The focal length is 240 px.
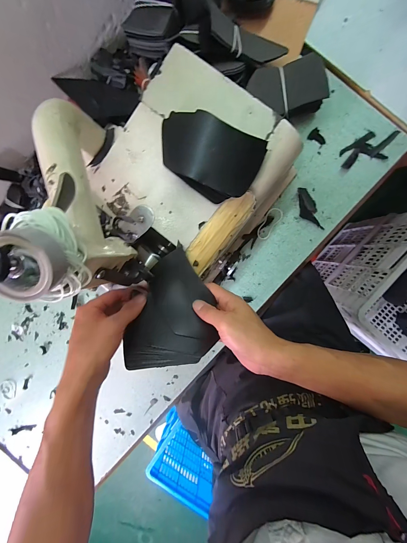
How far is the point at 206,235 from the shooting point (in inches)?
13.44

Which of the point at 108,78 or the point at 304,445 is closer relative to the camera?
the point at 304,445

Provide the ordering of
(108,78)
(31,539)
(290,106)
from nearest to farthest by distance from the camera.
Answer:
1. (31,539)
2. (290,106)
3. (108,78)

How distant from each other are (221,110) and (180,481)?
51.39 inches

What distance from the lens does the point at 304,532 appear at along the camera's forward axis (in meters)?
0.18

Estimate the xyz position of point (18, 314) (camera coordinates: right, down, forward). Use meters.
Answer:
(-0.418, 0.098, 0.541)

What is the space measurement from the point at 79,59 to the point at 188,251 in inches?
15.84

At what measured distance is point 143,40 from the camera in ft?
1.33

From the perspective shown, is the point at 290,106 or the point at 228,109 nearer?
the point at 228,109

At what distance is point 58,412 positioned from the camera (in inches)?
10.05

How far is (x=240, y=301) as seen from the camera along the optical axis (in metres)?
0.31

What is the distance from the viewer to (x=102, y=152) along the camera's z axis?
1.136ft

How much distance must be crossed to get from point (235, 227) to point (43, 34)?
0.41 meters

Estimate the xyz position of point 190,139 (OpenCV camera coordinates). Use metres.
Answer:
(-0.017, -0.168, 0.304)

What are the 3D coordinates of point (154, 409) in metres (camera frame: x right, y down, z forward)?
(-0.106, 0.300, 0.521)

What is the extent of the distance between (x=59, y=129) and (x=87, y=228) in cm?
10.6

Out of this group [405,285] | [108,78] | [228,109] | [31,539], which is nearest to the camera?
[31,539]

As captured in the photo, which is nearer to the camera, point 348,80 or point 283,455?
point 283,455

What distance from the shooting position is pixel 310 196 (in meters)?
0.45

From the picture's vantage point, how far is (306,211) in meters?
0.46

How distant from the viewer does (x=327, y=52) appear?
0.43 meters

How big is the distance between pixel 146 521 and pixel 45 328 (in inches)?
58.31

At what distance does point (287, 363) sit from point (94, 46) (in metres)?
0.60
